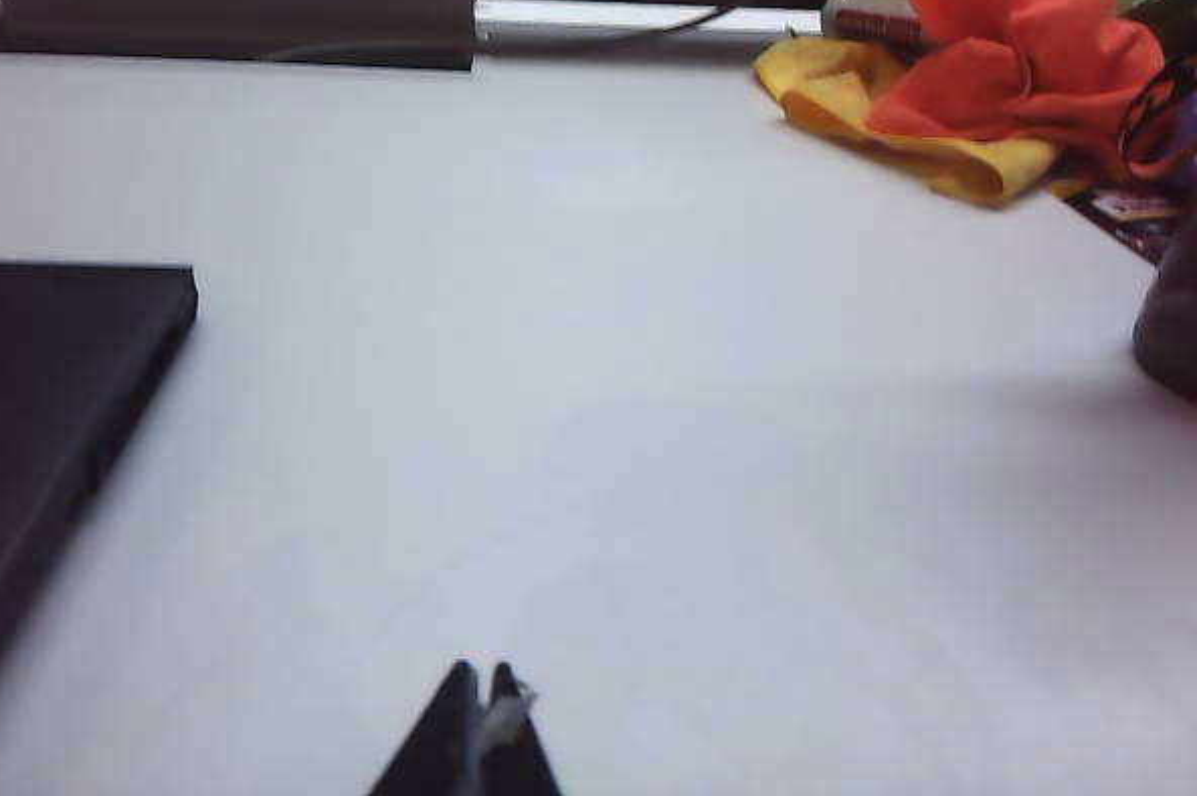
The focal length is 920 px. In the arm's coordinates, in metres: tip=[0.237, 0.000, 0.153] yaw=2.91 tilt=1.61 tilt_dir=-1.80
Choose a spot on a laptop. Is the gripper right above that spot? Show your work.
Laptop: pixel (15, 413)
Going straight down, the gripper lands: below the image
Error right in the image ≈ -0.173 m
Error up in the image ≈ 0.174 m
Image right, in the arm's axes = (cos(yaw), sin(yaw)) = (cos(2.91), sin(2.91)) = (-0.973, 0.230)
Image up, in the arm's axes = (-sin(yaw), cos(yaw)) = (-0.230, -0.973)
Move = error right · image right + error up · image up = -0.173 · (-0.973, 0.230) + 0.174 · (-0.230, -0.973) = (0.128, -0.209) m
Target = tip + move = (0.237, 0.000) + (0.128, -0.209) = (0.365, -0.209) m
Distance to move = √(0.128² + (-0.209)²) = 0.245 m
Lined up (within 0.02 m)? 0.245 ≥ 0.02, so no
